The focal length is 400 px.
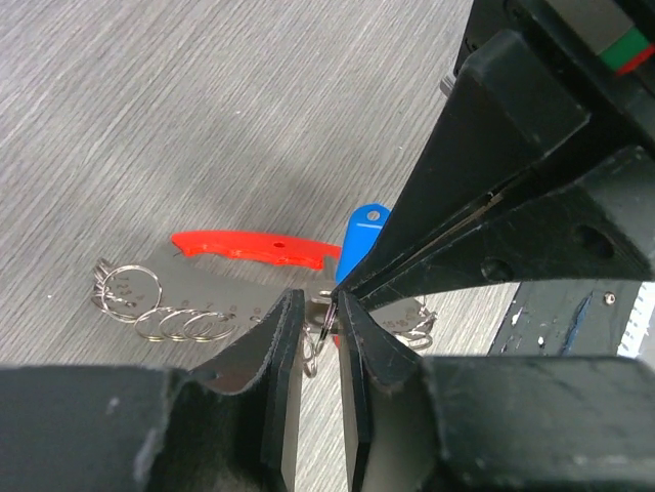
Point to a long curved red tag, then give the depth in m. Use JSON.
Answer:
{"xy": [256, 246], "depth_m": 0.229}

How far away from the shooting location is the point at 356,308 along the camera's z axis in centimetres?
12.0

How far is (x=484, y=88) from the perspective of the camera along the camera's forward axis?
0.072 m

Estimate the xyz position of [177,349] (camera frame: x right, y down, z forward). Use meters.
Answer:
(-0.083, 0.055, 0.221)

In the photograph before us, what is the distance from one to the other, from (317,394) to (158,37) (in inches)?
9.11

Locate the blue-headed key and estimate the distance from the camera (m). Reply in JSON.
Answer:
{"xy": [360, 238], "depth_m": 0.162}

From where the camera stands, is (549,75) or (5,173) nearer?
(549,75)

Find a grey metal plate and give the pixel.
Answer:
(194, 287)

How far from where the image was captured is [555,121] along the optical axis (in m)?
0.070

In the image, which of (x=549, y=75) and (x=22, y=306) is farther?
(x=22, y=306)

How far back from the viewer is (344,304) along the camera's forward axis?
4.88 inches

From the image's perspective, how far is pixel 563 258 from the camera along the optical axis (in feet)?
0.277

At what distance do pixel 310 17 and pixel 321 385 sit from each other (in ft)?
0.778

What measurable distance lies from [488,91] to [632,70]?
0.024 meters

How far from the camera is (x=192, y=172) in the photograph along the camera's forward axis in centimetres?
23.2

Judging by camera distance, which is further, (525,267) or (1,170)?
(1,170)

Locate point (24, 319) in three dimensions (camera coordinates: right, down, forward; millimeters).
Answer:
(-153, 36, 200)

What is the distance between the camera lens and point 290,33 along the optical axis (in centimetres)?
25.9

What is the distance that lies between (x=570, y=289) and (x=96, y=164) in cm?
33.7

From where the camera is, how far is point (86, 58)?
0.220m
